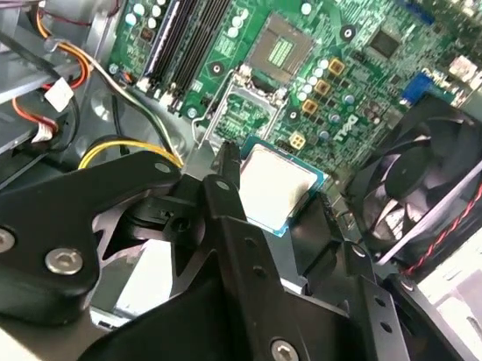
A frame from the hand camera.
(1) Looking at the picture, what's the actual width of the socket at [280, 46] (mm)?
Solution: 41 mm, roughly.
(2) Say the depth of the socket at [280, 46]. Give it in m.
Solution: The socket at [280, 46] sits about 0.272 m away.
